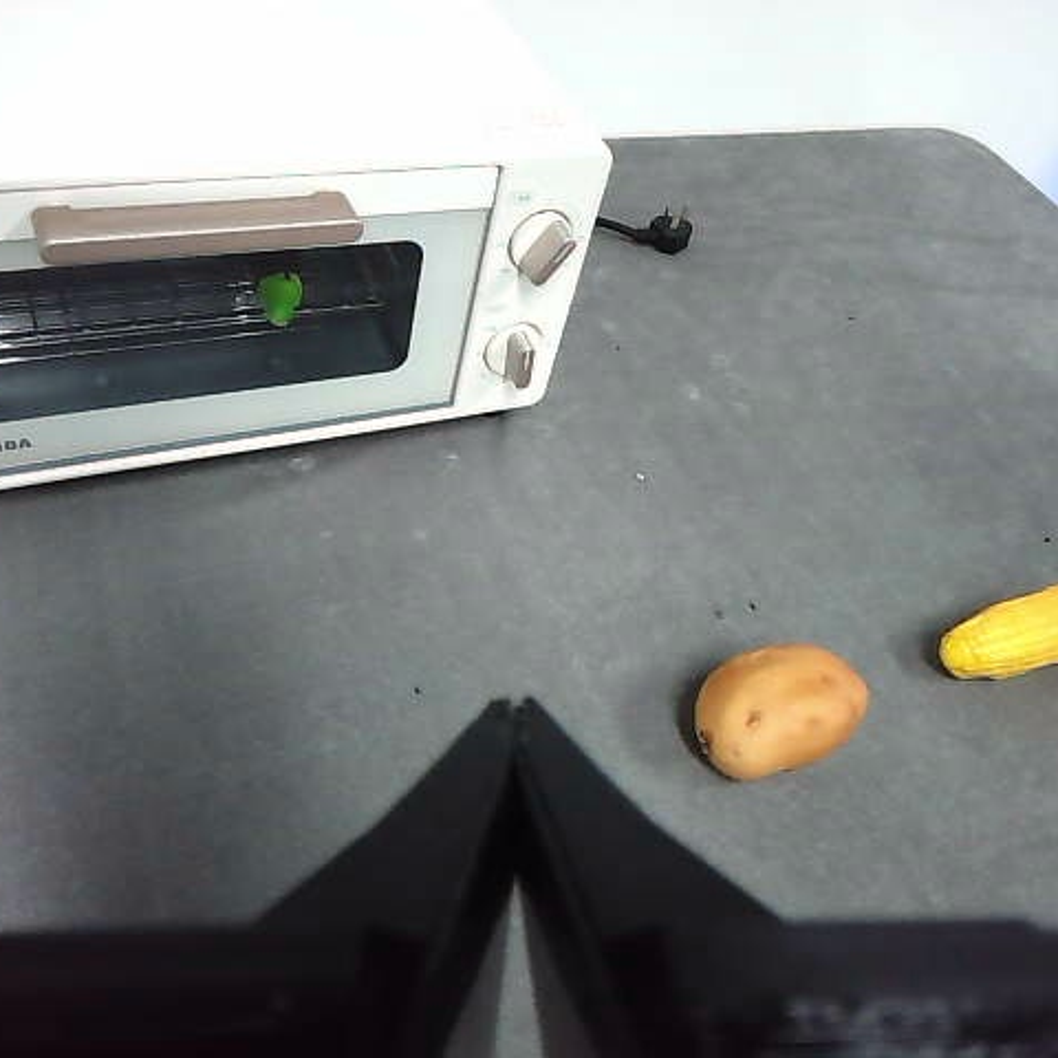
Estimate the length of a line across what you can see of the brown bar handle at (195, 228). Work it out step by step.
Physical span: about 13.0 cm
Edges: (37, 236), (358, 220)
Apparent span = sqrt((358 - 37)^2 + (236 - 220)^2) = 321 px
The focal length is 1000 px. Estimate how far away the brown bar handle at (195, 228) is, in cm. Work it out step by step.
Distance from the camera = focal length * physical span / apparent span = 1000 * 13.0 / 321 = 40.5 cm
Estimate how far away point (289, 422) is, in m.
0.570
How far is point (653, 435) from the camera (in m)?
0.687
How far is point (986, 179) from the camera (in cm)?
105.4
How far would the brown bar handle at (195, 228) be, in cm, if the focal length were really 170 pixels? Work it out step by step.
Distance from the camera = focal length * physical span / apparent span = 170 * 13.0 / 321 = 6.9 cm
